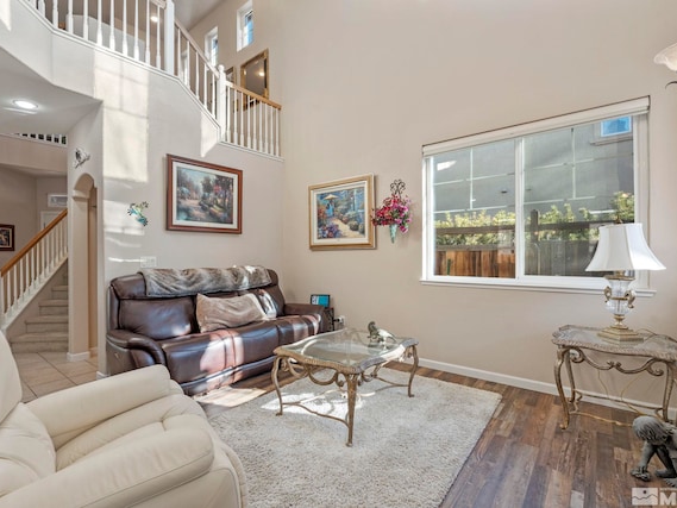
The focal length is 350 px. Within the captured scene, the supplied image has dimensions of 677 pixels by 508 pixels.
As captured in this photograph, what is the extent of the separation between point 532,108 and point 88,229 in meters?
4.79

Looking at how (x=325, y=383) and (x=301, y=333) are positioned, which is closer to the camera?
(x=325, y=383)

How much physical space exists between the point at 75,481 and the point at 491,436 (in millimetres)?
2271

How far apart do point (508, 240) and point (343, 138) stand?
223 cm

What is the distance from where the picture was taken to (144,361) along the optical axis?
2.55 metres

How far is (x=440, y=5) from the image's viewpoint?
138 inches

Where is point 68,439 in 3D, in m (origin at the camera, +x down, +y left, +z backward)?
(0.76, 1.10, -1.37)

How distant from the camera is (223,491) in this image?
3.25 feet

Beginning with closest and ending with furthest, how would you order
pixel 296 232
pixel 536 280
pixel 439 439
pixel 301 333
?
pixel 439 439 < pixel 536 280 < pixel 301 333 < pixel 296 232

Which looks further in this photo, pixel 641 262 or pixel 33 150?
pixel 33 150

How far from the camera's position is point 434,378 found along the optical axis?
3.29 m

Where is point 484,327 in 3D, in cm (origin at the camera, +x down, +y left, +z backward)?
(68, -135, -329)

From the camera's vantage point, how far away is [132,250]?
3356 mm

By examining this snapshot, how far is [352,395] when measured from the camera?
2133mm

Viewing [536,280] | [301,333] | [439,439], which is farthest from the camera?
[301,333]

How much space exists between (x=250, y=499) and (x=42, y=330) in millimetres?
4470

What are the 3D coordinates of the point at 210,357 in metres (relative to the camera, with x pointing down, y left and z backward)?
(0.86, 1.07, -2.85)

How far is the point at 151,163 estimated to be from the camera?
11.5 feet

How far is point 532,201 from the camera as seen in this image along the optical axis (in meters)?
3.15

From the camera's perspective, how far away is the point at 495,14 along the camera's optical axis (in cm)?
321

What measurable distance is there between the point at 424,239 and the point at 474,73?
163 centimetres

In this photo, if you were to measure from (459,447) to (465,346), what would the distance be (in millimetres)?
1401

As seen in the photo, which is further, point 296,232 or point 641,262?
point 296,232
